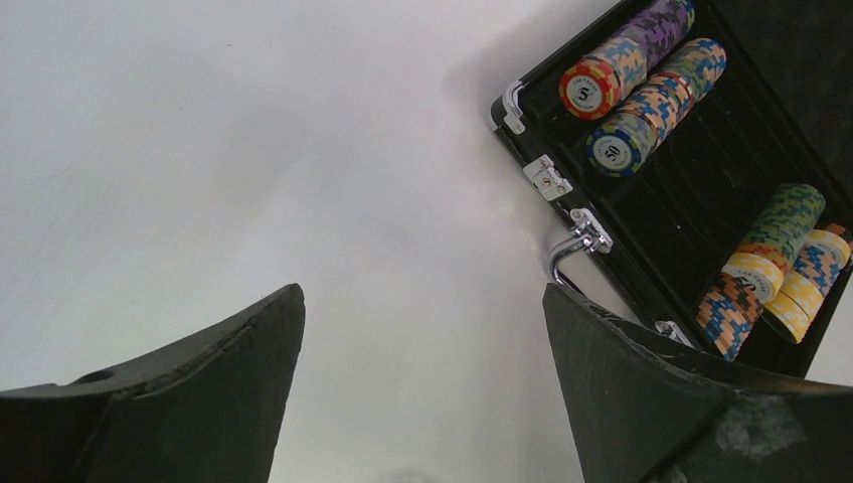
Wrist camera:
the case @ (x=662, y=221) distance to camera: 33 centimeters
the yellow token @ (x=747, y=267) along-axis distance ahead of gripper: 10 centimeters
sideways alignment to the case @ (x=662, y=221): right by 18 centimeters
